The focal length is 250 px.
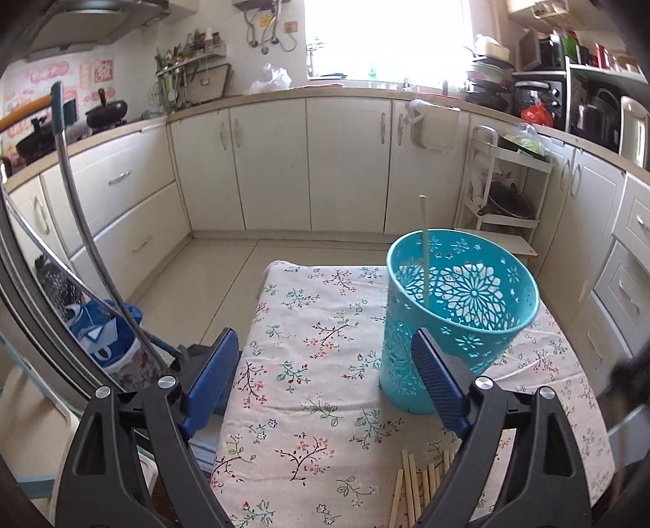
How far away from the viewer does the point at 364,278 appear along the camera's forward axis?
16.21 inches

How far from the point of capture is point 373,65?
1195mm

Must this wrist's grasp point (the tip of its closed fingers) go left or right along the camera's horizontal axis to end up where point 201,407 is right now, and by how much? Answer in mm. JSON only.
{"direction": "left", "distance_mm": 43}

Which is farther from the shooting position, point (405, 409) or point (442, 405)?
point (405, 409)

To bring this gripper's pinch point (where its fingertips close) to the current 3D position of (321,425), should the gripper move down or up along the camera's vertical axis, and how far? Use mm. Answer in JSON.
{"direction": "down", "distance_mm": 131}

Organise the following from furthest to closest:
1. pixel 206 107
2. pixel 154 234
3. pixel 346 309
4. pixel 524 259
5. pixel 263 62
pixel 263 62 > pixel 154 234 > pixel 206 107 > pixel 524 259 > pixel 346 309

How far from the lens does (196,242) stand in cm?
140.5

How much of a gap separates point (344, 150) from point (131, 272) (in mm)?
1128

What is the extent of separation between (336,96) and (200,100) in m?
0.986

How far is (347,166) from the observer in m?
1.083

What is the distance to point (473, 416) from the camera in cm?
5.6

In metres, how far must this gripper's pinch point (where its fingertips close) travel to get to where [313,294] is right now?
0.253

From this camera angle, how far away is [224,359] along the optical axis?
96mm

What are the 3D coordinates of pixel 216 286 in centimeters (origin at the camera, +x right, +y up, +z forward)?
(-49.5, -10.1, 108.0)

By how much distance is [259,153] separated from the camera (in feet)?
3.552

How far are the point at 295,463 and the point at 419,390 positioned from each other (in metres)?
0.136

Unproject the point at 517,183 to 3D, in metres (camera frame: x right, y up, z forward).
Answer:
(0.975, 0.403, 0.926)

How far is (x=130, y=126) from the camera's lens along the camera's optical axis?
2.415 feet

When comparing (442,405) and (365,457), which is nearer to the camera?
(442,405)

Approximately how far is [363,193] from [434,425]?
42.34 inches

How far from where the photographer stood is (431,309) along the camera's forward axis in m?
0.265

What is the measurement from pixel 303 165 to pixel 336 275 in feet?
2.759

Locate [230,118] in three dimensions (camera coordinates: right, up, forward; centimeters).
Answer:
(-44.3, 69.1, 98.5)

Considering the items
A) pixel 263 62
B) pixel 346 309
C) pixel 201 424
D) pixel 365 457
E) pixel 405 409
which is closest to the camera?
pixel 201 424

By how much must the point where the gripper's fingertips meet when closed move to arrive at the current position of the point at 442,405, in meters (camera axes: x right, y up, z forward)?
(0.044, -0.017, -0.057)

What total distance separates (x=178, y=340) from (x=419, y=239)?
3.093ft
